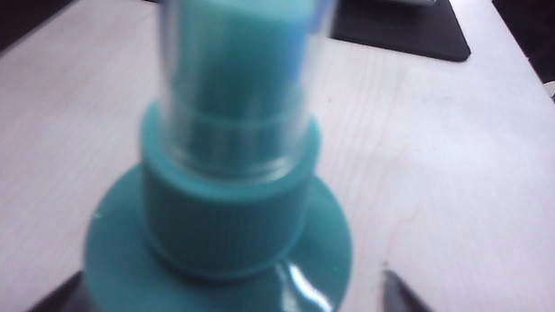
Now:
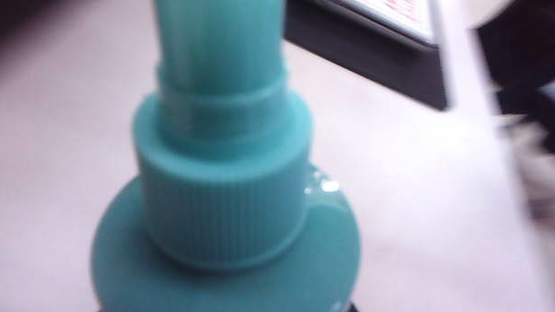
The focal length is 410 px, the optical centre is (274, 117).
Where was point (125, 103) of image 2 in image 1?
[73, 112]
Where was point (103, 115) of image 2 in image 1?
[46, 127]
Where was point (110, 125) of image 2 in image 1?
[53, 137]
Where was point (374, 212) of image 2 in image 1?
[390, 183]
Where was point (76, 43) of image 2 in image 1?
[20, 62]
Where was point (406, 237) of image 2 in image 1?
[438, 205]
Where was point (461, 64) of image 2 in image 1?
[475, 15]
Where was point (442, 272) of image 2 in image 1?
[494, 240]
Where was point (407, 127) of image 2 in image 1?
[420, 85]
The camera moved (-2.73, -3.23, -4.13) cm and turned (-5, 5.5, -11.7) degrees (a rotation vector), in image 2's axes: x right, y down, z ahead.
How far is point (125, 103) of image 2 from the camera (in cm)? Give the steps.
Same point in image 1: (73, 112)
Lens distortion: small
Without the rotation = (73, 112) rotated by (5, -5.5, 11.7) degrees = (29, 27)
Disparity in x = 29 - 125 = -96 px
Pixels from centre = 29 - 274 = -245 px
Depth = (focal length * move right - pixels from centre * move ahead) / disparity = (410 * (-2.73) - (-245) * (-4.13)) / (-96) = (-1119.3 - 1011.85) / (-96) = -2131.15 / (-96) = 22.2 cm
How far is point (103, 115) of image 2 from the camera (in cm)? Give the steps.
Same point in image 1: (46, 127)
Lens distortion: small
Without the rotation = (46, 127) rotated by (5, -5.5, 11.7) degrees = (-3, 37)
Disparity in x = -3 - 103 = -106 px
Pixels from centre = -3 - 274 = -277 px
Depth = (focal length * move right - pixels from centre * move ahead) / disparity = (410 * (-2.73) - (-277) * (-4.13)) / (-106) = (-1119.3 - 1144.01) / (-106) = -2263.31 / (-106) = 21.4 cm
